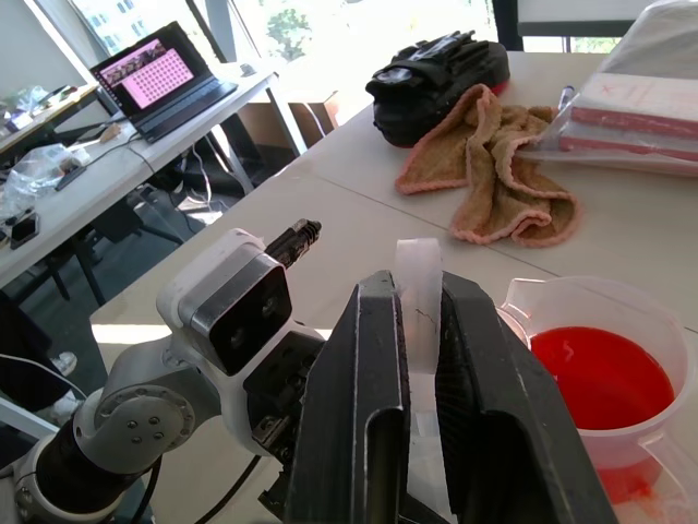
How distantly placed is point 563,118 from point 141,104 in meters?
1.34

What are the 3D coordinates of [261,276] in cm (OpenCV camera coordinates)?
(-3.1, 0.6, 16.1)

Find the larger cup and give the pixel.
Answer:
(598, 376)

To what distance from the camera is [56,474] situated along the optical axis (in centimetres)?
25.3

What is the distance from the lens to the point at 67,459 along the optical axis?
25.1 cm

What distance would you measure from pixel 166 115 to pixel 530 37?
1.07 m

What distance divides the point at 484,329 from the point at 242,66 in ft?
5.30

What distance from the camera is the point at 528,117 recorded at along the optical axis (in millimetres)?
521

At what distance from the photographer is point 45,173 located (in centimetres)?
129.4

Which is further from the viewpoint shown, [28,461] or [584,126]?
[584,126]

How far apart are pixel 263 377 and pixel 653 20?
0.61 metres

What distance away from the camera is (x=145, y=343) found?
263mm

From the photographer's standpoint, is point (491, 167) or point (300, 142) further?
point (300, 142)

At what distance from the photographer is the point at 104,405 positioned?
23.2 centimetres

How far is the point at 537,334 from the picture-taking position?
262mm

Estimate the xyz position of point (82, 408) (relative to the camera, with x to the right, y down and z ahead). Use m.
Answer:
(-0.153, 0.086, 0.249)

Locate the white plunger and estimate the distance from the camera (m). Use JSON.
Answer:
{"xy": [417, 282], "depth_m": 0.084}

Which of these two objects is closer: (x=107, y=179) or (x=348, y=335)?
(x=348, y=335)

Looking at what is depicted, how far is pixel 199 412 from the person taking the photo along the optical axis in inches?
9.63
